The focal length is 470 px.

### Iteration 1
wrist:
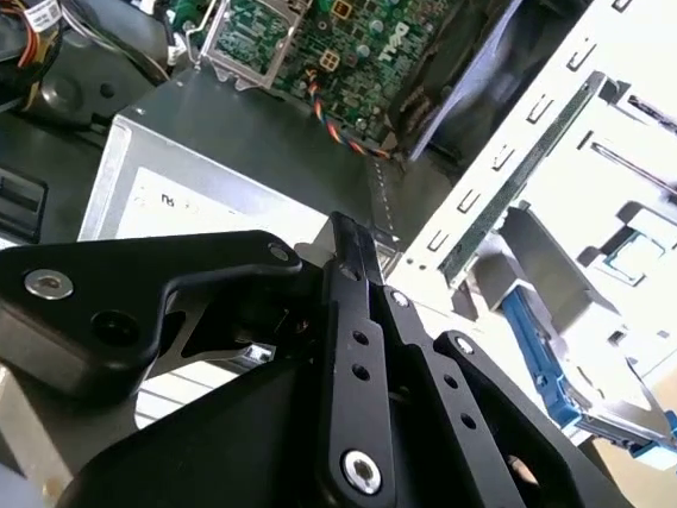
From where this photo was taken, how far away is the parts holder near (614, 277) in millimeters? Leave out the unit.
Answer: 411
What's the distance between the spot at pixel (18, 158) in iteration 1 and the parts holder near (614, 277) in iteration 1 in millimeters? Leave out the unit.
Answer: 472
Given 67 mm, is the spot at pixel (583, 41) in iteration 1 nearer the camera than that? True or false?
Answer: false

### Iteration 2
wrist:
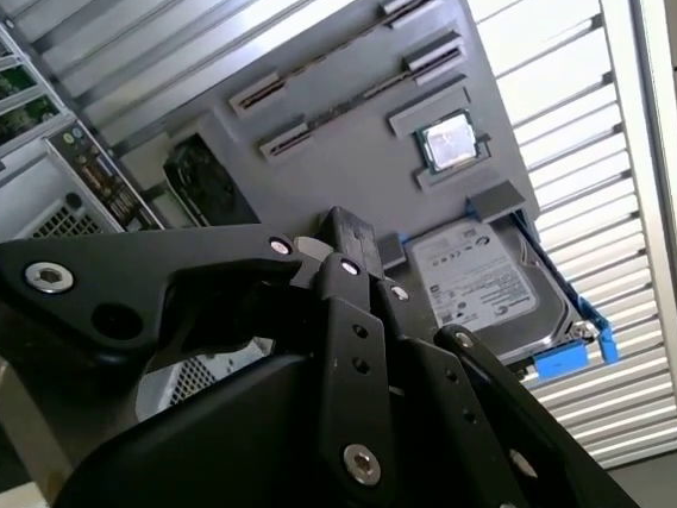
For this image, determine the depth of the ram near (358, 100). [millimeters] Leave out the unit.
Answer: 318
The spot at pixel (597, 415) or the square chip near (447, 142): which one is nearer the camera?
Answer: square chip near (447, 142)
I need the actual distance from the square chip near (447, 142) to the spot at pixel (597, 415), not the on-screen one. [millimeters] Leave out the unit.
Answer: 373

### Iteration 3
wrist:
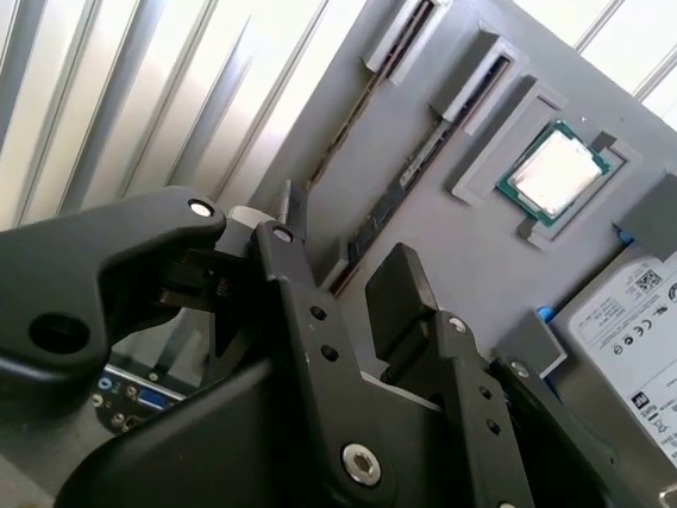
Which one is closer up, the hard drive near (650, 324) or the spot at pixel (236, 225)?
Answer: spot at pixel (236, 225)

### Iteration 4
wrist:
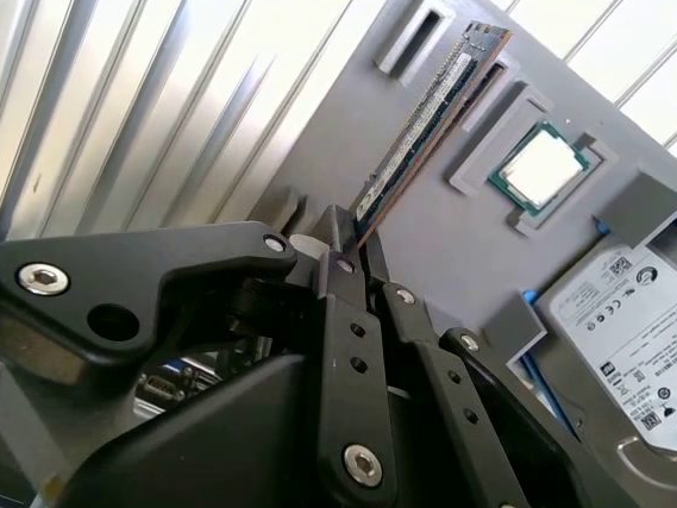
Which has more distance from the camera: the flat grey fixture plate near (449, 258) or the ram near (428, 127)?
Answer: flat grey fixture plate
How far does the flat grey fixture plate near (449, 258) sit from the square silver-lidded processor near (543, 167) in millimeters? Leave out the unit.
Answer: 71
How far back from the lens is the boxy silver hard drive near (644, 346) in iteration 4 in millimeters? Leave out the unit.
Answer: 217
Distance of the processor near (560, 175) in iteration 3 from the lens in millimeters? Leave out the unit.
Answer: 209
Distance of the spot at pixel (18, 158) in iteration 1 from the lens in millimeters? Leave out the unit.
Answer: 305
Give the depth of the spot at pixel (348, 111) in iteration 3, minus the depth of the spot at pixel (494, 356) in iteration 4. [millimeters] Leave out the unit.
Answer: 88
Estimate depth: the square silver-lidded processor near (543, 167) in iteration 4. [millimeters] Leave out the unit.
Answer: 236
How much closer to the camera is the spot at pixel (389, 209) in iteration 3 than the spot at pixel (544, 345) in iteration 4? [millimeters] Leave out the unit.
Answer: 59
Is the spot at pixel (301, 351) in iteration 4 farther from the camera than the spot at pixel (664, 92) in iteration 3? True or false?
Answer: false
